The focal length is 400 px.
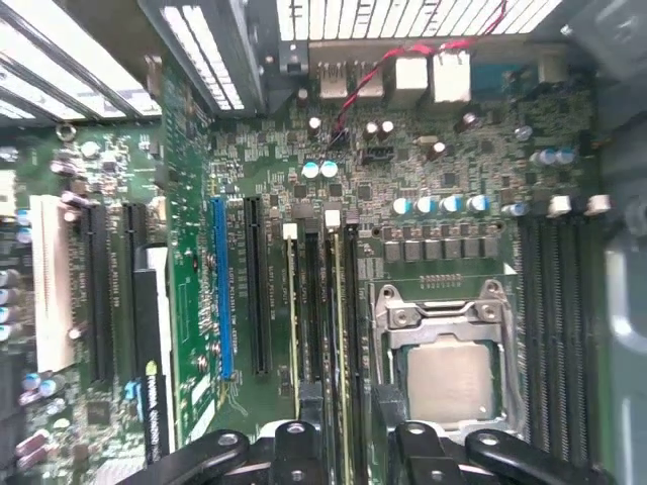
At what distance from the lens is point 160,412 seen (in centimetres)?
13.9

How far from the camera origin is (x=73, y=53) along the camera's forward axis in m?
0.139

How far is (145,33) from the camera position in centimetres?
12.5

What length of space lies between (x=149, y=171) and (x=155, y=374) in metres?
0.113

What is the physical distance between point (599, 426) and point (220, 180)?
0.240 m

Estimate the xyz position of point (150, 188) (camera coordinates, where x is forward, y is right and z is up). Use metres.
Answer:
(0.208, -0.089, 0.031)

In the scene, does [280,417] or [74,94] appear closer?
[74,94]

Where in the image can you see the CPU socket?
[445,374]

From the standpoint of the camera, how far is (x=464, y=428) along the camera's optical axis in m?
0.204

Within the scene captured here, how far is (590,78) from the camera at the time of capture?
215 mm

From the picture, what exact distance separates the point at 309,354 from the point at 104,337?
4.12 inches

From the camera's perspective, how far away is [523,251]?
8.39 inches

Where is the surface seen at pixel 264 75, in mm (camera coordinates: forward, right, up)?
(188, -27, 82)

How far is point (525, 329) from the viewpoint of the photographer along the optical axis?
0.698 ft

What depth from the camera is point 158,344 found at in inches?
5.47

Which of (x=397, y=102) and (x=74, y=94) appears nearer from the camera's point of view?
(x=74, y=94)

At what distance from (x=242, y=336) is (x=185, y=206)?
85 millimetres
